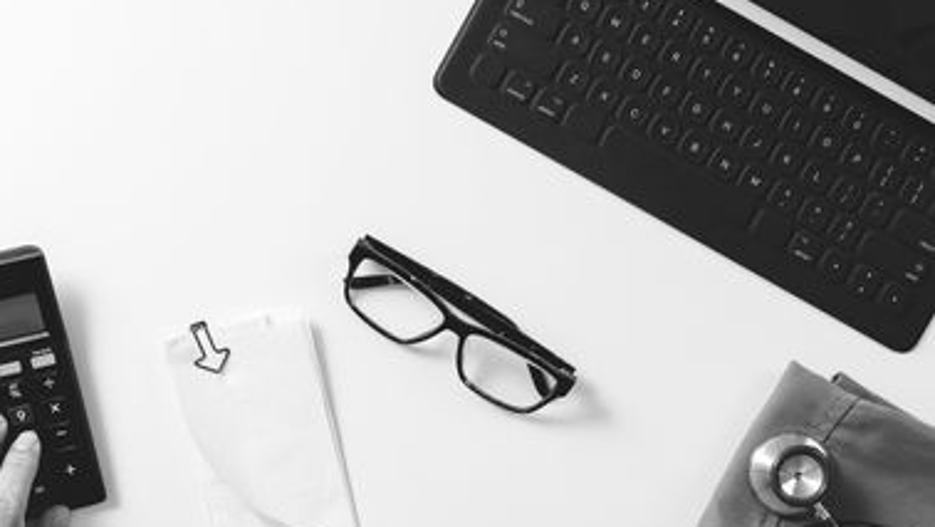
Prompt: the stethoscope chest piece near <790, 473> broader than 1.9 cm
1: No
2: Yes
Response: 2: Yes

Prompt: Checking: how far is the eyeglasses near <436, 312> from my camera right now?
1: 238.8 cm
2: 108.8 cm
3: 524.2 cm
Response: 2: 108.8 cm

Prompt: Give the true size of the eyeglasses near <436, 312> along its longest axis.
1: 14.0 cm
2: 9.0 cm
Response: 1: 14.0 cm

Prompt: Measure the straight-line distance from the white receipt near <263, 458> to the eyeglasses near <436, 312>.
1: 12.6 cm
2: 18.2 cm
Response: 1: 12.6 cm

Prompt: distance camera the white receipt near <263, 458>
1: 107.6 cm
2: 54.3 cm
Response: 1: 107.6 cm

